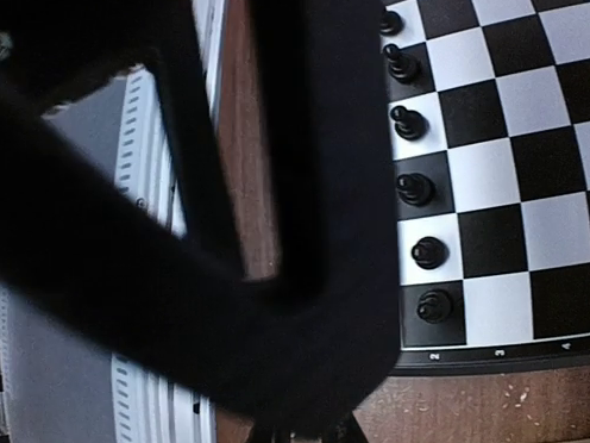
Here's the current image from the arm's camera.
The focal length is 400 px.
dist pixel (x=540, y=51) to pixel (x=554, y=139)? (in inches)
approx 1.8in

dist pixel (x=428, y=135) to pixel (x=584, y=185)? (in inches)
approx 3.2in

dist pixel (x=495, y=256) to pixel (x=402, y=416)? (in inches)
approx 4.0in

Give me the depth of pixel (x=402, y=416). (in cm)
Close to 20.0cm.

